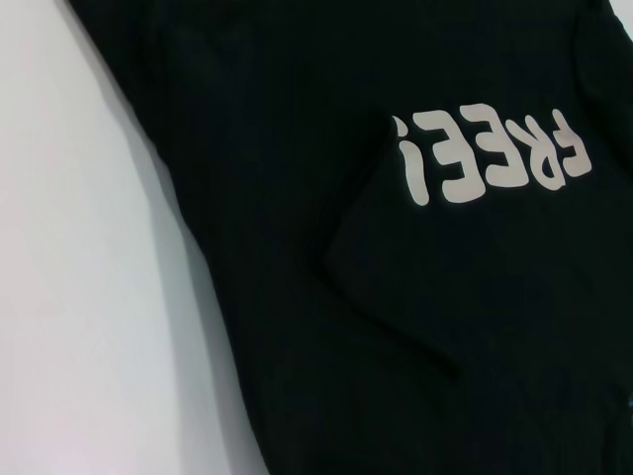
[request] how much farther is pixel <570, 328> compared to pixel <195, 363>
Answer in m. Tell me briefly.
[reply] by 0.111 m
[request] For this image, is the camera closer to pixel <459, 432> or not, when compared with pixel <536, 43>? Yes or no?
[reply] Yes.
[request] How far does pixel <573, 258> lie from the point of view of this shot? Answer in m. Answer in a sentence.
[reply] I'd estimate 0.343 m.
